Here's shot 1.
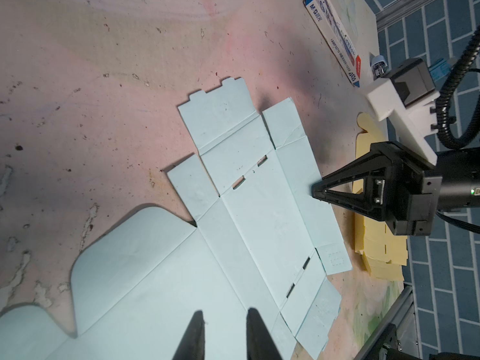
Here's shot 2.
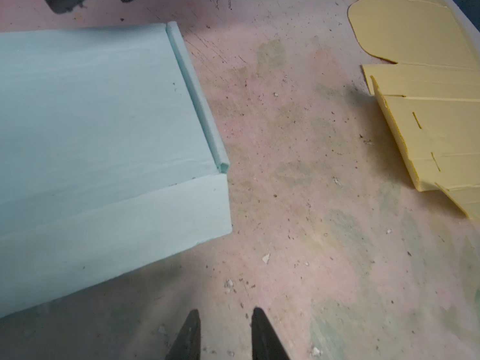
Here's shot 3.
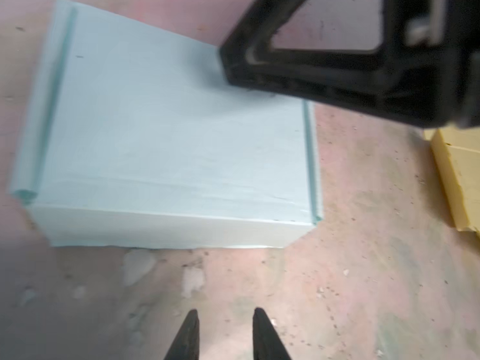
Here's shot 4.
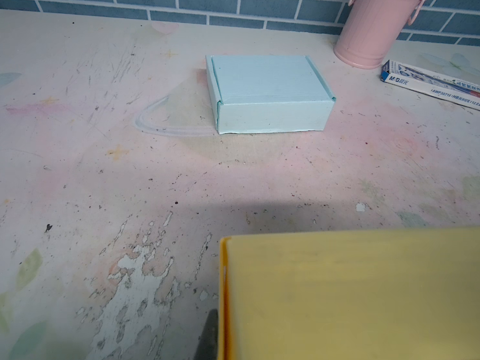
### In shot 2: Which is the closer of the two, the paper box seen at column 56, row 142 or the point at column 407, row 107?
paper box seen at column 56, row 142

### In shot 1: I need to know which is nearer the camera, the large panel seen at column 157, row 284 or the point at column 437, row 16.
large panel seen at column 157, row 284

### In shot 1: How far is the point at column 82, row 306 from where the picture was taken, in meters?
0.125

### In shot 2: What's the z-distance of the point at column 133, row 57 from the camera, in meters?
0.128

